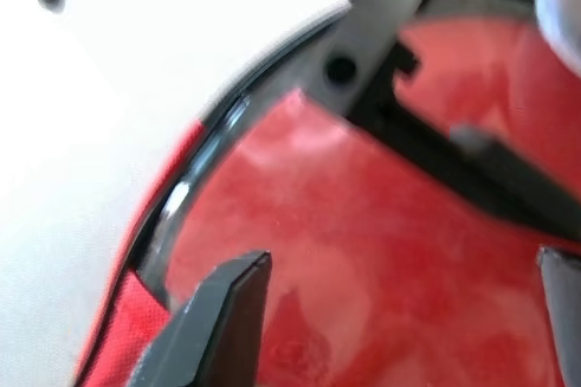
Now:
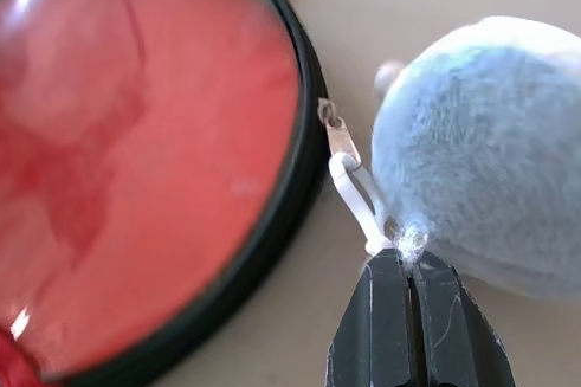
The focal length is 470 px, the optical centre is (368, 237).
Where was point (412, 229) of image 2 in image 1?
out of view
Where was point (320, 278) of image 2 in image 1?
out of view
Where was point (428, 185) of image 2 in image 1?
out of view
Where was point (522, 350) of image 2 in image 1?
out of view
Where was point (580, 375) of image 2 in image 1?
out of view
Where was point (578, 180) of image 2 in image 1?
out of view
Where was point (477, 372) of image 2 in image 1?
on the gripper
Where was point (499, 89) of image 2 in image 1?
out of view
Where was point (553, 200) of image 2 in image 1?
out of view
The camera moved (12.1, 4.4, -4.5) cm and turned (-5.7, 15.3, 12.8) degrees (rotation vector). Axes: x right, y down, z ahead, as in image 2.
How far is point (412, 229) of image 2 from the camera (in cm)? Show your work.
Same point in image 1: out of view, so can't triangulate
Depth ≈ 13.4 cm
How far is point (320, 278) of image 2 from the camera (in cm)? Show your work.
Same point in image 1: out of view, so can't triangulate
Depth ≈ 18.0 cm
